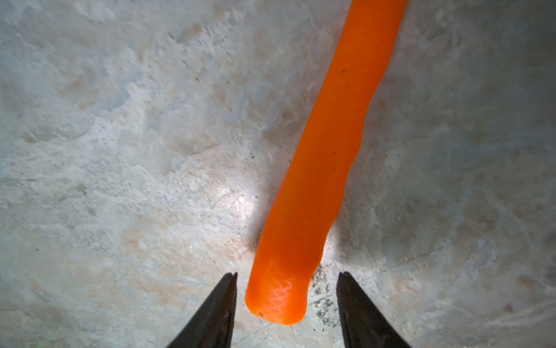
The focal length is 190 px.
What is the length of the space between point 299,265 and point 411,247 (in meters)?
0.058

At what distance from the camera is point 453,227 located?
0.091m

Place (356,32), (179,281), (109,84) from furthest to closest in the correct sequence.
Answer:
1. (179,281)
2. (109,84)
3. (356,32)

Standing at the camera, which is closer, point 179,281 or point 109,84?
point 109,84

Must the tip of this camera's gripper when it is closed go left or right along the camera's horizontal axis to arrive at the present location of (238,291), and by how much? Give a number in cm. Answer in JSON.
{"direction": "left", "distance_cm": 2.8}

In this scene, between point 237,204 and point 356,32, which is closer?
point 356,32

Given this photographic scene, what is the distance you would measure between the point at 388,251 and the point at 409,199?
0.028 m

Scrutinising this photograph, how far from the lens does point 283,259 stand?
8.1cm

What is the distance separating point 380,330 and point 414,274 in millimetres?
55

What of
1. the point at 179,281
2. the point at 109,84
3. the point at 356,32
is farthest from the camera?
the point at 179,281

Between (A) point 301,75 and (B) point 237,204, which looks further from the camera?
(B) point 237,204

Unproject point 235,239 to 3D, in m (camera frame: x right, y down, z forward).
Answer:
(-0.026, 0.035, 0.108)

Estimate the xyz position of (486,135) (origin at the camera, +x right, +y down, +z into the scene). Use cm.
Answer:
(8.1, -1.3, 7.7)

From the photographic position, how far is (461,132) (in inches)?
3.08

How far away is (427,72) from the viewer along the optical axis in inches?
2.87

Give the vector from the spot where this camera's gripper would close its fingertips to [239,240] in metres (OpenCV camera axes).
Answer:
(-0.024, -0.015, 0.012)

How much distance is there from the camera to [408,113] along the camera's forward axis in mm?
78

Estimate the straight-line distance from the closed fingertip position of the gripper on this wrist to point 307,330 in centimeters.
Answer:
5.4

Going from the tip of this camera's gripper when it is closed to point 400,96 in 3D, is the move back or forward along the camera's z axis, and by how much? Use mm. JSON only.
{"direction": "back", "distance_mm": 19}

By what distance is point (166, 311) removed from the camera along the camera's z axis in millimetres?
134

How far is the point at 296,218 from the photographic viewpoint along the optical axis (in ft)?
0.253

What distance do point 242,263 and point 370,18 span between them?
0.393ft

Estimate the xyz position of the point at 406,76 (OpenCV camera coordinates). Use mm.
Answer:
(47, -34, 74)

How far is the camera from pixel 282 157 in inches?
3.54

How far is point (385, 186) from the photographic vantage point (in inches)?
3.47

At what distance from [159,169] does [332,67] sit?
0.304 ft
